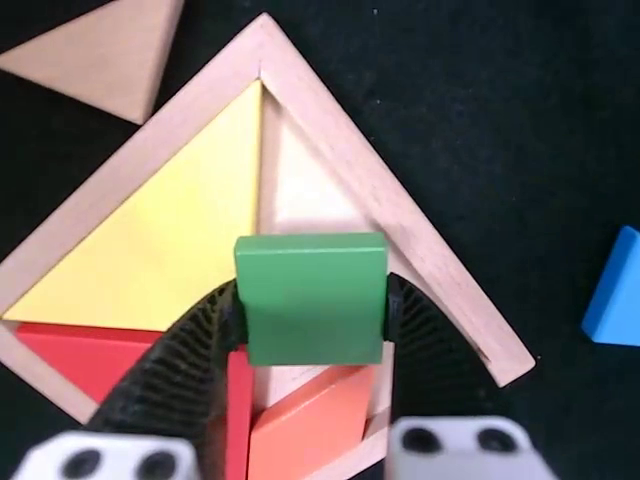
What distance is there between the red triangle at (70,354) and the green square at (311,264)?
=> The actual distance between the red triangle at (70,354) and the green square at (311,264) is close to 7.9 centimetres.
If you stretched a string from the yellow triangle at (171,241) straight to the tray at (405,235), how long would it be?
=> The yellow triangle at (171,241) and the tray at (405,235) are 6.4 centimetres apart.
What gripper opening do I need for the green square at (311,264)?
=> In reality, the green square at (311,264) is 4.1 centimetres wide.
